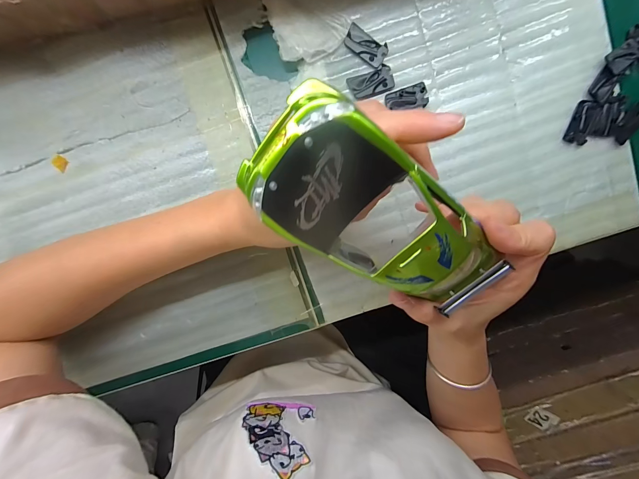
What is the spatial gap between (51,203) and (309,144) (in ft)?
0.866

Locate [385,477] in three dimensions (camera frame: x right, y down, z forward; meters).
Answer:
(0.047, 0.170, 0.212)

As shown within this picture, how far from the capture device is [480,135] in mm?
234

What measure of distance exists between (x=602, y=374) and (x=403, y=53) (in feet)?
1.899

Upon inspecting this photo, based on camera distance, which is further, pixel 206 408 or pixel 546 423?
pixel 546 423

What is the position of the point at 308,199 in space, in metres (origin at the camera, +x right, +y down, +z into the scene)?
(-0.004, -0.013, 0.101)

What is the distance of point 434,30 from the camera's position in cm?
22.4

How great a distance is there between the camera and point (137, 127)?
0.236 meters

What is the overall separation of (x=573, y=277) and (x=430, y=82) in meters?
1.041

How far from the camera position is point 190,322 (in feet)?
0.827

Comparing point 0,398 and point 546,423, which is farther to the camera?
point 546,423

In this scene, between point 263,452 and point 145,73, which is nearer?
point 263,452

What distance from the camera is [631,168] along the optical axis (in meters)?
0.239

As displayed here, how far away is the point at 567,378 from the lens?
48.4 centimetres

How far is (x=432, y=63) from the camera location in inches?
8.96

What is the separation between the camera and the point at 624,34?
22.6 centimetres

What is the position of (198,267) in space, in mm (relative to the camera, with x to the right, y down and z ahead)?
(-99, 23, 241)

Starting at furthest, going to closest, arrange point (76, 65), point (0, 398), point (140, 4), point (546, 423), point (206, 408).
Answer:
1. point (546, 423)
2. point (206, 408)
3. point (76, 65)
4. point (140, 4)
5. point (0, 398)

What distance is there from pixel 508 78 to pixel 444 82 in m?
0.049

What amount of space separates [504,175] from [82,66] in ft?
1.115

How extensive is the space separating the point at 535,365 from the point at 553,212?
45.9 cm

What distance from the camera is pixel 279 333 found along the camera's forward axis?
0.855 ft

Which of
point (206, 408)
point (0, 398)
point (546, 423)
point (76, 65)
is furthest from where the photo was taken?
point (546, 423)
